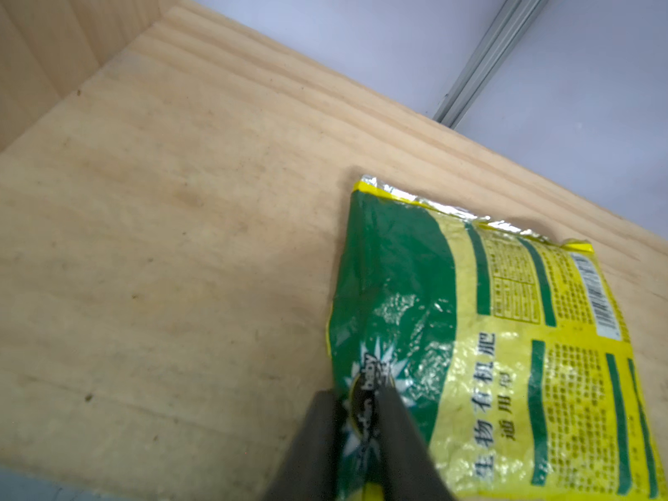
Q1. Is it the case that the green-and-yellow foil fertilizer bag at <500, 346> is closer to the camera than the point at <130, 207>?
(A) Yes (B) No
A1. A

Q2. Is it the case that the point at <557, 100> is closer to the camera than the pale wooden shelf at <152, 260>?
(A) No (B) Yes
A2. A

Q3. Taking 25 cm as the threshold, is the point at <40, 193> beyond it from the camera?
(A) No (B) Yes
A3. A

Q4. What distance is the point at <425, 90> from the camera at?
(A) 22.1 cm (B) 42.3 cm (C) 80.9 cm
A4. B

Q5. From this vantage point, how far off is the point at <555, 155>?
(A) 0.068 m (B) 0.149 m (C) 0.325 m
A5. C

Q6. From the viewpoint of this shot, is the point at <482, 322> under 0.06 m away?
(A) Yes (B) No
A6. B

